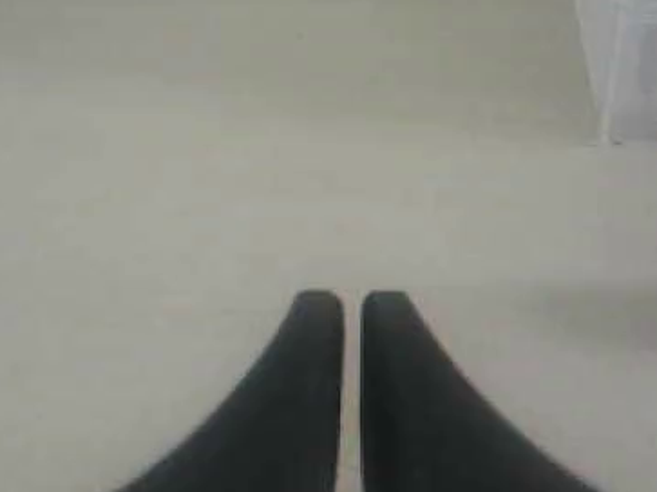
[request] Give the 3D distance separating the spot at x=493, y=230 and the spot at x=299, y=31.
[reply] 22.1 cm.
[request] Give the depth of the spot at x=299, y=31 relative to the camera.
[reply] 55.7 cm.
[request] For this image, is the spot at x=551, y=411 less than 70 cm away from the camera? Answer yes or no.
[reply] Yes.
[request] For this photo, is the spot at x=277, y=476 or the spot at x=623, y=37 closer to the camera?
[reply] The spot at x=277, y=476.
